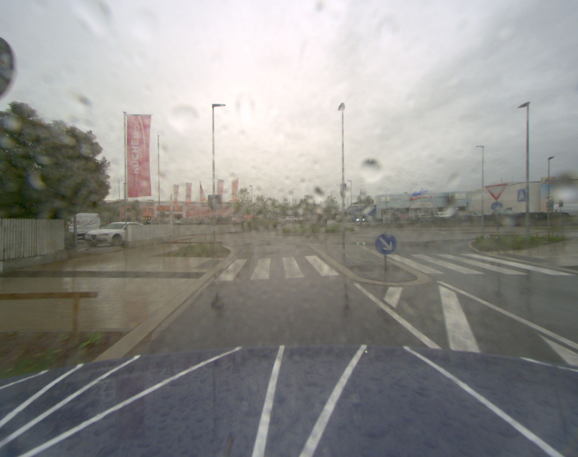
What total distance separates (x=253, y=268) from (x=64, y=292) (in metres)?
5.29

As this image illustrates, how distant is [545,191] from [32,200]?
208 feet

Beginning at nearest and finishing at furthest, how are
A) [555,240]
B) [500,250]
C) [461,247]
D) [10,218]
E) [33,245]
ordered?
[33,245], [10,218], [500,250], [461,247], [555,240]

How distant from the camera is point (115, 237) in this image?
15.6 meters

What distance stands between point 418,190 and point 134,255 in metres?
56.7

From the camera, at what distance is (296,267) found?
28.5 feet

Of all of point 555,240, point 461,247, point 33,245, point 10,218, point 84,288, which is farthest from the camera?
point 555,240

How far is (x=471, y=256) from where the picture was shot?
9.88 m

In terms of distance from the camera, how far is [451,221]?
114ft

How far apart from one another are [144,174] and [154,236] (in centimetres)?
437

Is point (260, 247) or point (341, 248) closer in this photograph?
point (341, 248)

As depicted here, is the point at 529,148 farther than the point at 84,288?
Yes

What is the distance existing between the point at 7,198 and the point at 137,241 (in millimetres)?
6398

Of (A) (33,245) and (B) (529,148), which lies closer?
(A) (33,245)

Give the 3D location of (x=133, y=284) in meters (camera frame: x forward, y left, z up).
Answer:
(6.50, 4.25, -1.52)

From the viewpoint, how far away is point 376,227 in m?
37.2

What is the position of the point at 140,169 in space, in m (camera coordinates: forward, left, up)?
(14.24, 8.92, 3.54)

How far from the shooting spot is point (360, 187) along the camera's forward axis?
44.1 m

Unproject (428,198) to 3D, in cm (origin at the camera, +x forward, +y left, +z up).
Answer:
(5329, -3035, 651)

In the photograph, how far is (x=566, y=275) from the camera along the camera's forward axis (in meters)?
6.65

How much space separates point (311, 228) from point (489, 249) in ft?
51.8

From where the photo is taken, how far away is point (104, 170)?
8808 millimetres

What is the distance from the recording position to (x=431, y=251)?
176 ft
